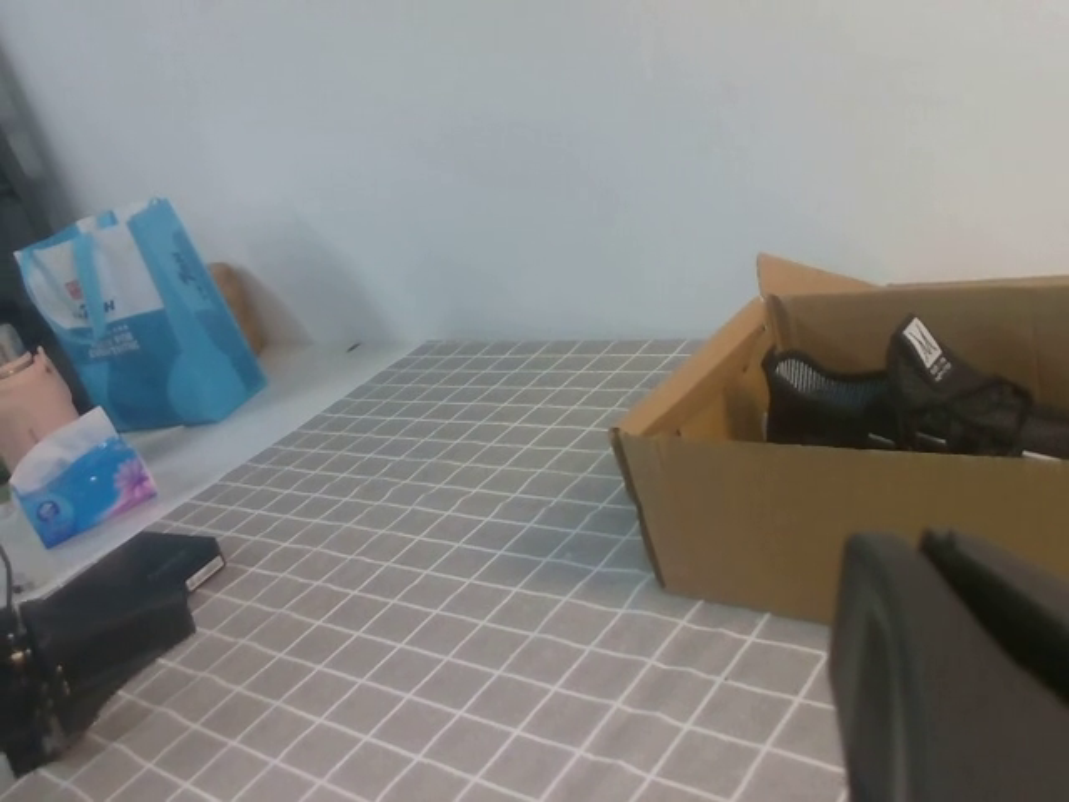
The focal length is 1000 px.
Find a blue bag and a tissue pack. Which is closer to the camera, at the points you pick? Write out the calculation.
Blue bag: at (142, 309), depth ≈ 126.4 cm
Tissue pack: at (77, 485), depth ≈ 109.1 cm
Comparison: 109.1 < 126.4
Closer to the camera: tissue pack
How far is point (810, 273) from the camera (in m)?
0.80
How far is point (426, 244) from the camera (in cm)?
124.8
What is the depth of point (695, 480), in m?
0.59
